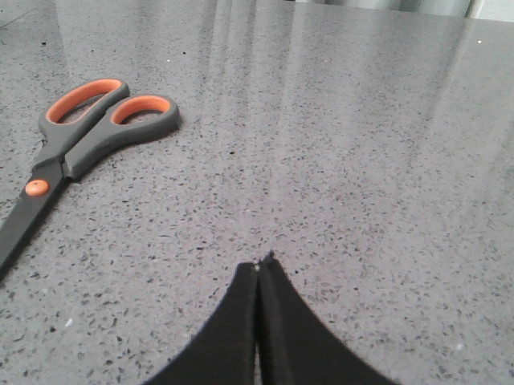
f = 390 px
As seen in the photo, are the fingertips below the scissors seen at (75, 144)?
yes
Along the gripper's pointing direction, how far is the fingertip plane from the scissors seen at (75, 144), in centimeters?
11.8 centimeters
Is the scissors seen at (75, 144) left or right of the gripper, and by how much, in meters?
left 0.102 meters
